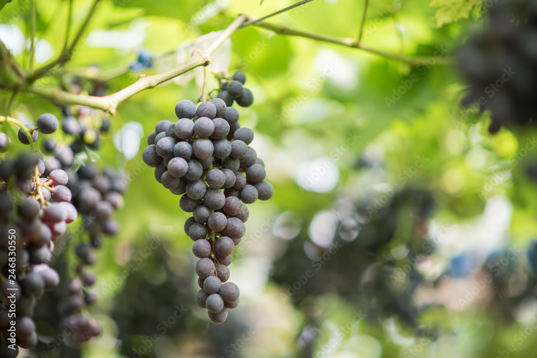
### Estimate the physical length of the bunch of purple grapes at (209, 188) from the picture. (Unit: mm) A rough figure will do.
181

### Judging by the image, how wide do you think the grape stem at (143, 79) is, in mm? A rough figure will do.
9

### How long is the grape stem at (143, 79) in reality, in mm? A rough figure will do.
174

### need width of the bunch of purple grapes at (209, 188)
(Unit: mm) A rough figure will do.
85

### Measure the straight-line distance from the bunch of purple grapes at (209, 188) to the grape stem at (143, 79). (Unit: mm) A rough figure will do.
103

